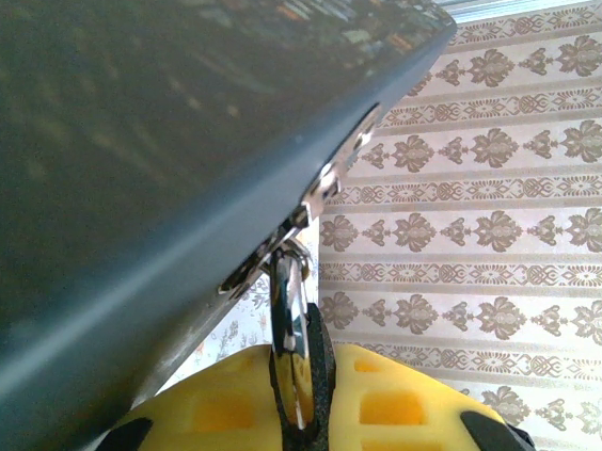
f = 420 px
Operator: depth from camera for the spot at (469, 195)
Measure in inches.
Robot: It's about 27.9 inches away.
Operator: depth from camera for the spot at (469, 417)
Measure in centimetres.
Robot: 6.2 centimetres, roughly.
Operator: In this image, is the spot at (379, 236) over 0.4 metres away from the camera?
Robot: Yes.
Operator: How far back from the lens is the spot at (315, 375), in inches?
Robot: The depth is 3.0 inches.
